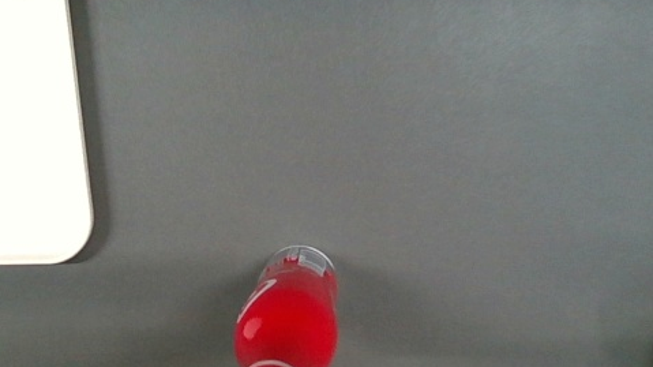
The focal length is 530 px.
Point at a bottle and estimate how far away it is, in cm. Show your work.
Position in the image: (285, 325)
Endpoints: (235, 344), (335, 349)
Span in the image = sqrt((335 - 235)**2 + (349 - 344)**2) = 100 px
Real span ~ 4.8 cm
Distance = focal length * real span / span in the image = 530 * 4.8 / 100 = 25.4 cm
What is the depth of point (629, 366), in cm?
37.6
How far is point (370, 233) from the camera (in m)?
0.359
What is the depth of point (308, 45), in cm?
33.2
